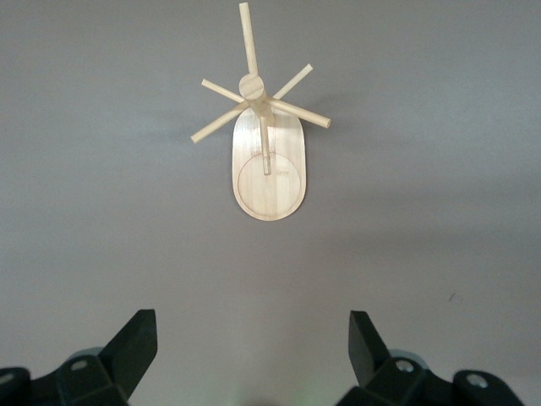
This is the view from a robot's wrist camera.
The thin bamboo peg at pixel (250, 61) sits 11.4in from the gripper's fingertips.
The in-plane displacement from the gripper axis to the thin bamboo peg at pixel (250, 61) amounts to 0.6in to the left and 8.0in up.
